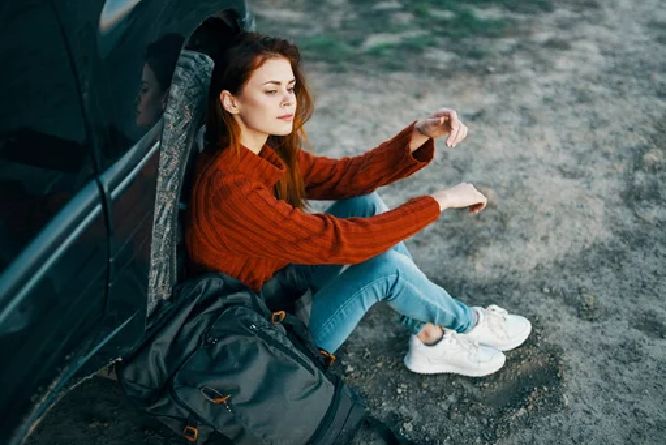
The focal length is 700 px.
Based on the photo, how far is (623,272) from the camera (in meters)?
3.04

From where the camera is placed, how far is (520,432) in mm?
2417

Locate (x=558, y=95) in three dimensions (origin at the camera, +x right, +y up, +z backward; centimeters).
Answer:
(134, 75, -414)

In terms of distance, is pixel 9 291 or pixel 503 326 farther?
pixel 503 326

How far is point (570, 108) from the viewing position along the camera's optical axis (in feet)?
13.2

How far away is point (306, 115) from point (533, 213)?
1.41 m

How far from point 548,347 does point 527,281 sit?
0.37 metres

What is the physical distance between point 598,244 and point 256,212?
1.83 m

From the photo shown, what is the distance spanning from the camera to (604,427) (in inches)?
95.9

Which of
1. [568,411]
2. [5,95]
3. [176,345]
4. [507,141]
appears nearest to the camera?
[5,95]

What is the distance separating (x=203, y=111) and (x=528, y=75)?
277 centimetres

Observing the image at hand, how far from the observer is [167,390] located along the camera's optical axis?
1917mm

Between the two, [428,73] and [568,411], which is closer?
[568,411]

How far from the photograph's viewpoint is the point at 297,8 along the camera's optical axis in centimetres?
501

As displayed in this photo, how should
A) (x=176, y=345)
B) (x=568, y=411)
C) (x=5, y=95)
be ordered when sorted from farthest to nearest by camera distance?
(x=568, y=411) > (x=176, y=345) > (x=5, y=95)

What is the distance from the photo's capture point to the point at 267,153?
7.63ft

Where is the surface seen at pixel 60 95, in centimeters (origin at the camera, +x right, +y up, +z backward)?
(-58, 27, -149)

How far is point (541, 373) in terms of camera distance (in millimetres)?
2620

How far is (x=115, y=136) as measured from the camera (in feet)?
5.49

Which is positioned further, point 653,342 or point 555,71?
point 555,71

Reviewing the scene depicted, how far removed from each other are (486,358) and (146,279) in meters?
1.33

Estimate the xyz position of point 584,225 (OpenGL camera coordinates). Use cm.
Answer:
(118, -1, -327)

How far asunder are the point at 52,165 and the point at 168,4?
0.62 meters
